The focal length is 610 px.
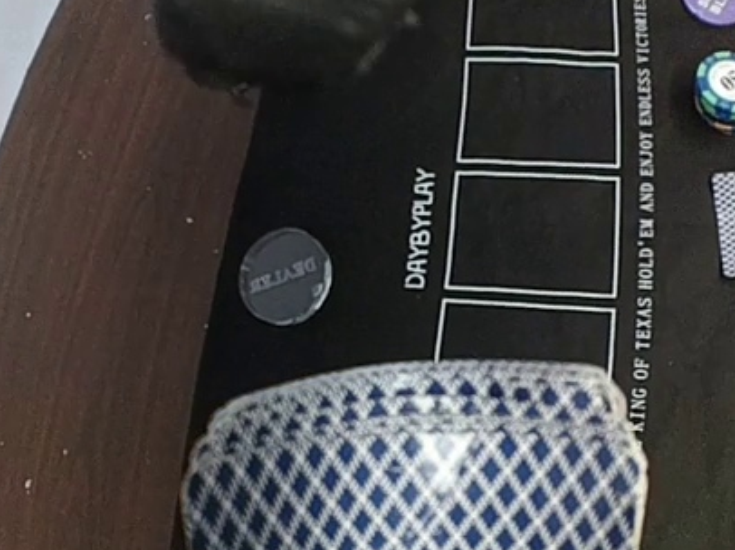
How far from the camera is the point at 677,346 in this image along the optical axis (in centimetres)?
28.9

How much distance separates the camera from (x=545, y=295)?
0.322 meters

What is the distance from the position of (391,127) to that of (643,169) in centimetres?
15.7

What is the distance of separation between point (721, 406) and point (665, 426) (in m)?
0.032

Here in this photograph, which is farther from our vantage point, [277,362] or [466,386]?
[277,362]

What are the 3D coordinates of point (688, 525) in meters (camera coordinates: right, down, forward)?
(0.163, 0.129, 0.263)

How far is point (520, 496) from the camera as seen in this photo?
63 millimetres

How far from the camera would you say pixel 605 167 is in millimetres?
327

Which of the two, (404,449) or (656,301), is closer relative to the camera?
(404,449)

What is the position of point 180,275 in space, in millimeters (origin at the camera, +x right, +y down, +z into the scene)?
(-131, 0, 412)

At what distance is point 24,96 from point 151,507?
0.431 meters

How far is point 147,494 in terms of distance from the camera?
14.97 inches

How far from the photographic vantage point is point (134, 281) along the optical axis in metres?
0.425

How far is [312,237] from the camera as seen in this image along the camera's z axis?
1.241 feet

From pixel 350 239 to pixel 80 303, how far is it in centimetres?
22.9

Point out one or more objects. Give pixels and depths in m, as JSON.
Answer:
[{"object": "fanned card deck", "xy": [411, 545], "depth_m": 0.063}]

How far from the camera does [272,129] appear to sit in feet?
1.354

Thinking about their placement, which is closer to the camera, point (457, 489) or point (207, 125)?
point (457, 489)
